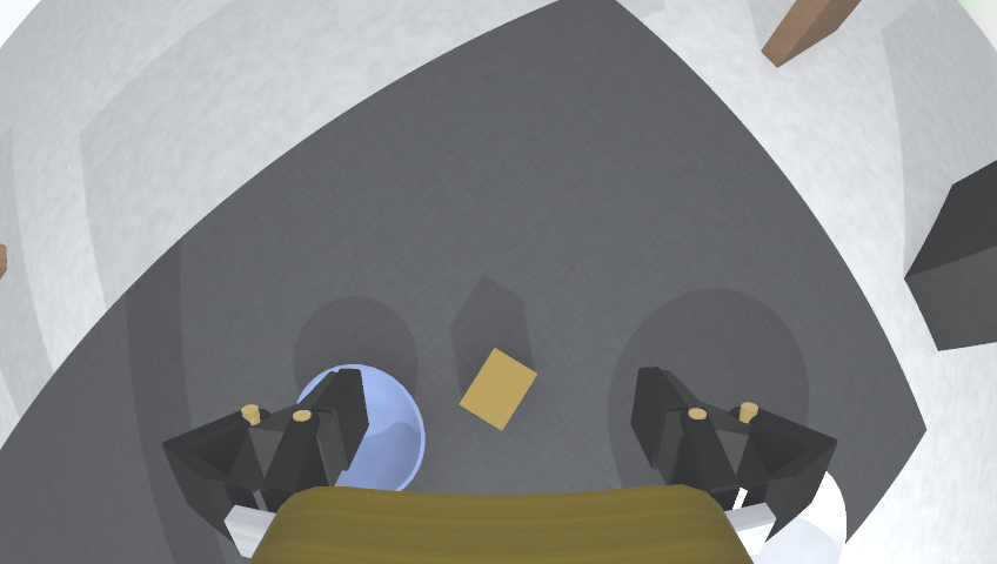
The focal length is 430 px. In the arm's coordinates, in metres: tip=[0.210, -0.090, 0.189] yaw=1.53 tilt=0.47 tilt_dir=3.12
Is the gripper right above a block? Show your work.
Block: pixel (497, 389)
Where the gripper would land: (501, 385)
Gap right in the picture ≈ -0.002 m
Gap up in the picture ≈ -0.003 m
Picture right, in the arm's axes = (cos(yaw), sin(yaw)) = (cos(1.53), sin(1.53)) = (0.041, 0.999)
Picture up, in the arm's axes = (-sin(yaw), cos(yaw)) = (-0.999, 0.041)
Move = gap right × picture right + gap up × picture up = -0.002 × (0.041, 0.999) + (-0.003) × (-0.999, 0.041) = (0.003, -0.002) m
Target = tip + move = (0.210, -0.090) + (0.003, -0.002) = (0.213, -0.092) m
Length of the move = √(0.003² + (-0.002)²) = 0.004 m
Lined up (within 0.02 m)? 0.004 < 0.02, so yes
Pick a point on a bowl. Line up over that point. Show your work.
Bowl: pixel (386, 434)
Where the gripper would land: (501, 385)
Gap right in the picture ≈ -0.089 m
Gap up in the picture ≈ -0.041 m
Picture right, in the arm's axes = (cos(yaw), sin(yaw)) = (cos(1.53), sin(1.53)) = (0.041, 0.999)
Picture up, in the arm's axes = (-sin(yaw), cos(yaw)) = (-0.999, 0.041)
Move = gap right × picture right + gap up × picture up = -0.089 × (0.041, 0.999) + (-0.041) × (-0.999, 0.041) = (0.037, -0.091) m
Target = tip + move = (0.210, -0.090) + (0.037, -0.091) = (0.247, -0.181) m
Length of the move = √(0.037² + (-0.091)²) = 0.098 m
Lined up to begin with (within 0.02 m)? 0.098 ≥ 0.02, so no
